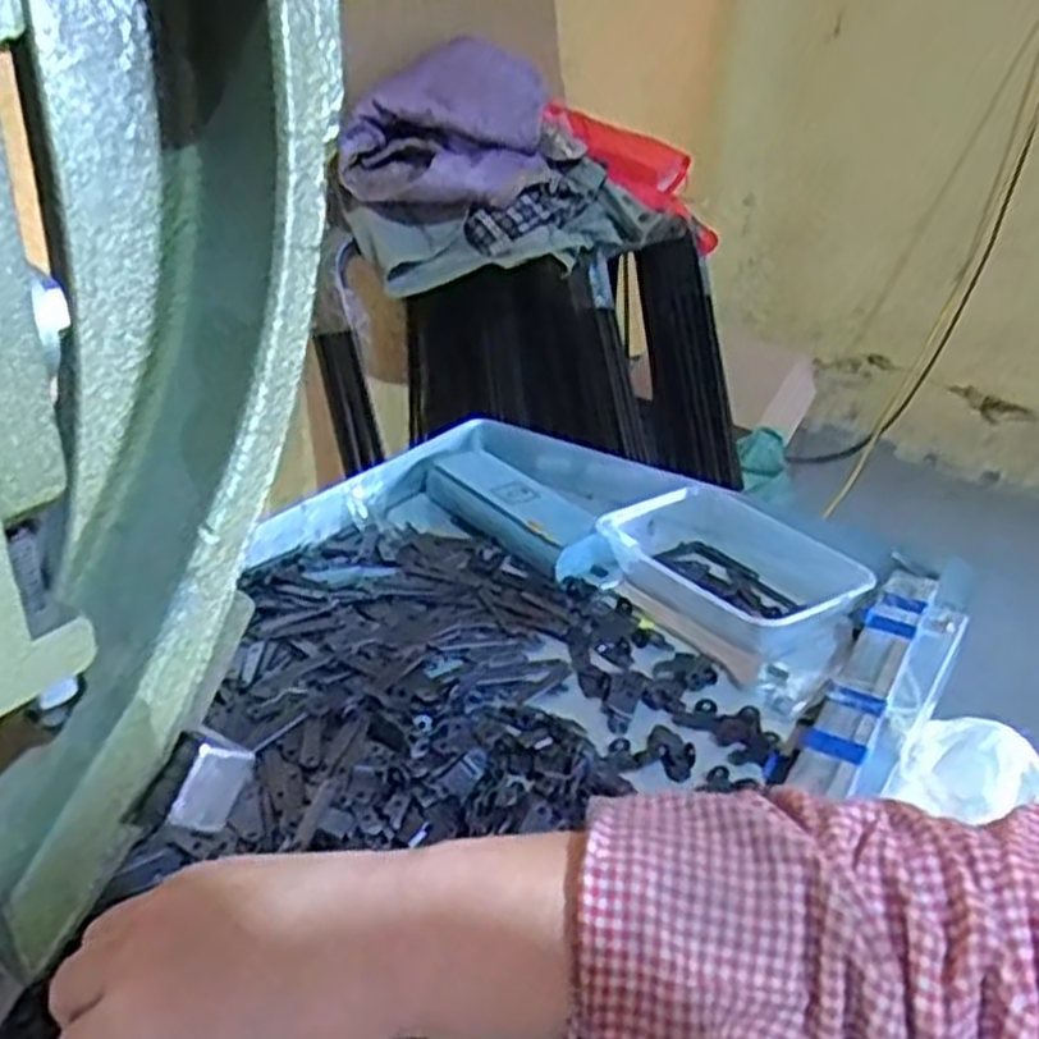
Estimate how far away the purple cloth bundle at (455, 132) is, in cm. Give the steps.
Opposite edges: (341, 132), (541, 132)
Actual size ≈ 29.0 cm
Apparent size = 541 - 341 = 200 px
Focal length ≈ 1020 px
Distance from the camera = focal length · actual size / apparent size = 1020 · 29.0 / 200 = 147.9 cm
